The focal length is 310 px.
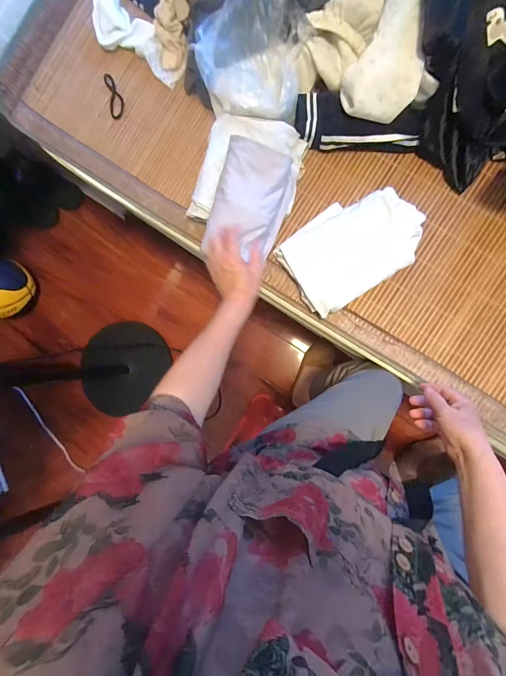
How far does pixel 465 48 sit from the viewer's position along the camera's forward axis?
1.536ft

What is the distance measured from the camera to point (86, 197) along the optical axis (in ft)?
3.824

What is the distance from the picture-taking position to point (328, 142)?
1.923 ft

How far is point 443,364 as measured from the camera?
574 millimetres

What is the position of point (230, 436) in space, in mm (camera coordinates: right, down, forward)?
(-70, 307, 959)

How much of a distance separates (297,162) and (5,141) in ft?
3.690

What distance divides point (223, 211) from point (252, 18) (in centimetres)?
34.0

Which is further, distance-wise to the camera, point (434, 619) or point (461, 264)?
point (461, 264)

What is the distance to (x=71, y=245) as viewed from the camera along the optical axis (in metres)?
1.190

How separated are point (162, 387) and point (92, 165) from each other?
56.3 centimetres

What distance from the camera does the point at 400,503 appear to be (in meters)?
0.396

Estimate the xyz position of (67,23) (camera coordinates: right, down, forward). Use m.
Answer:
(-0.390, -0.659, 0.644)

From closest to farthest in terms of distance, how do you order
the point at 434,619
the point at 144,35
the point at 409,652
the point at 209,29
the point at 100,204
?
the point at 409,652 < the point at 434,619 < the point at 209,29 < the point at 144,35 < the point at 100,204

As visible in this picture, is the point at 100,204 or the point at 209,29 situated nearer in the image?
the point at 209,29

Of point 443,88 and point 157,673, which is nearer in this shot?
point 157,673

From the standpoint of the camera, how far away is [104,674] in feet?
0.426

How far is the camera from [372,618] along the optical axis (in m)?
0.203

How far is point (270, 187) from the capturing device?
0.570 metres

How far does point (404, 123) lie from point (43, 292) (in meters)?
1.314

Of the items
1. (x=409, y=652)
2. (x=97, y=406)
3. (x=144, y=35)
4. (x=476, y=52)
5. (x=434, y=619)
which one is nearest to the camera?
(x=409, y=652)

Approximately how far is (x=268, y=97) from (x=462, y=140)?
13.69 inches

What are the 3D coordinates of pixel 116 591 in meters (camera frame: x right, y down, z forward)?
(-0.067, 0.123, 0.150)

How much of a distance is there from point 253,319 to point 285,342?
14.6cm
